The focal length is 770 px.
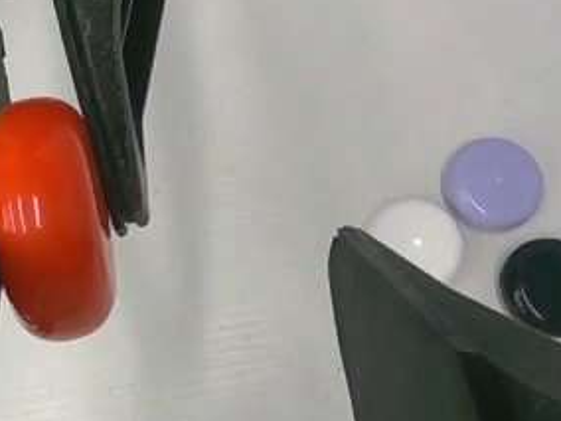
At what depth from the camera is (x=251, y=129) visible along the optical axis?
432 millimetres

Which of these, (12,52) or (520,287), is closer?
(520,287)

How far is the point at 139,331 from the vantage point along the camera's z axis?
1.326 feet

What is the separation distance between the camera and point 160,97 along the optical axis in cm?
43.5

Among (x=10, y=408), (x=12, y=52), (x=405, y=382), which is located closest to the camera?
(x=405, y=382)

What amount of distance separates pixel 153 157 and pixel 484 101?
187 millimetres

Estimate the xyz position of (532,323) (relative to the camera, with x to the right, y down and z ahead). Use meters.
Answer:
(0.121, 0.054, 0.400)

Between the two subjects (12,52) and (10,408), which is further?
(12,52)

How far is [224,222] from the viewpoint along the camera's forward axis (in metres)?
0.42

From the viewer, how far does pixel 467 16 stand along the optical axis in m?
0.45

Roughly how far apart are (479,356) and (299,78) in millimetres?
362

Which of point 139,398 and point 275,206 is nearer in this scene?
point 139,398

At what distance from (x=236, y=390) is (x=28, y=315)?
270 millimetres

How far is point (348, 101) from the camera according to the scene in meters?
0.44

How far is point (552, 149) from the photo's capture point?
17.18 inches

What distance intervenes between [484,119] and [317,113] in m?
0.09

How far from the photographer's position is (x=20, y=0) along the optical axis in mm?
447

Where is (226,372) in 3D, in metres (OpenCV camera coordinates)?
(-0.029, 0.083, 0.402)

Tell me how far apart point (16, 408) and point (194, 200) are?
0.14 meters

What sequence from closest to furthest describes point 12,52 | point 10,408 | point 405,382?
point 405,382, point 10,408, point 12,52

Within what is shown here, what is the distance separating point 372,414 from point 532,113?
13.68 inches

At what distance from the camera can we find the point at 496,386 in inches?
3.23

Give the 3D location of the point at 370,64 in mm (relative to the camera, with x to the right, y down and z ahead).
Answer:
(50, -84, 444)
